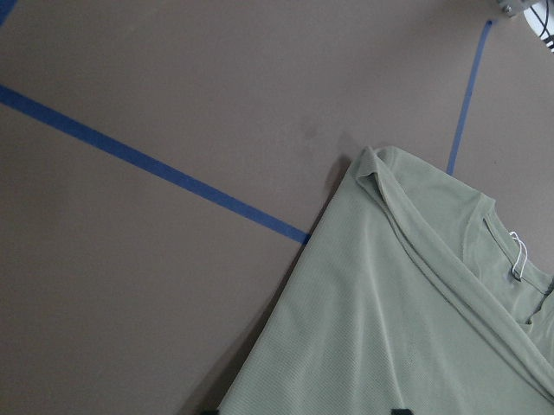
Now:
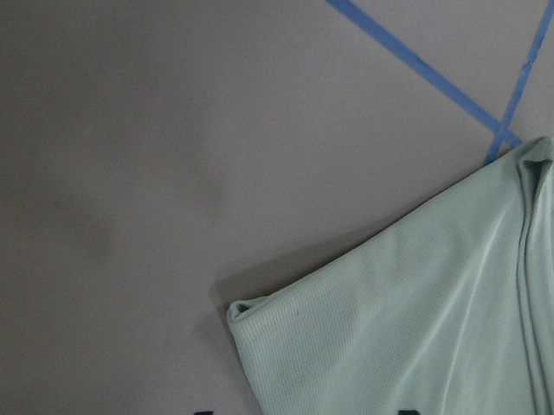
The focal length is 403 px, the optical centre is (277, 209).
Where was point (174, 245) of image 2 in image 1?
out of view
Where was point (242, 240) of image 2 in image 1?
out of view
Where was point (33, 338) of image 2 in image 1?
out of view
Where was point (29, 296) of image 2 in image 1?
out of view
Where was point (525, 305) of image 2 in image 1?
out of view
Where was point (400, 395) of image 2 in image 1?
out of view
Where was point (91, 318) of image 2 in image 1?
out of view
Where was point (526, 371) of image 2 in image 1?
out of view
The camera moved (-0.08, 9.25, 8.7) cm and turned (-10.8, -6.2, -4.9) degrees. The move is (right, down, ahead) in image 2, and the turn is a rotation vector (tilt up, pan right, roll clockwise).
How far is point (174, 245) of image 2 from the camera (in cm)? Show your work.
In image 1: out of view, so can't triangulate
Depth by eye ≈ 21.2 cm
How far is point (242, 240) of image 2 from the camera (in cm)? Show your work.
In image 1: out of view, so can't triangulate
Depth by eye ≈ 22.8 cm
